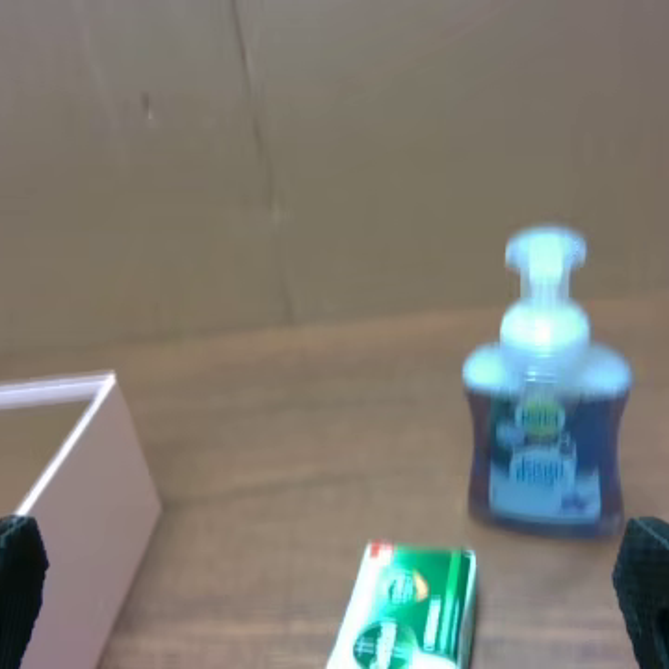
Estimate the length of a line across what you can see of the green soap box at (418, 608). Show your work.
Real span ≈ 5.4 cm
Opposite edges: (350, 605), (472, 612)
Apparent span = √((472 − 350)² + (612 − 605)²) = 122 px
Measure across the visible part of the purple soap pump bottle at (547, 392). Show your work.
Real span ≈ 16.2 cm
Opposite edges: (547, 227), (547, 534)
Apparent span = 534 − 227 = 307 px
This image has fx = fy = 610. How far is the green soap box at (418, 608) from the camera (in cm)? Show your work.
Depth = focal length × real span / apparent span = 610 × 5.4 / 122 = 27.0 cm
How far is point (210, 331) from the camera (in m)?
0.655
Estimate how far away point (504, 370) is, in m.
0.294
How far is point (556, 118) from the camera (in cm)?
52.9
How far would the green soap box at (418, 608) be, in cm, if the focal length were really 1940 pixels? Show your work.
Depth = focal length × real span / apparent span = 1940 × 5.4 / 122 = 85.9 cm
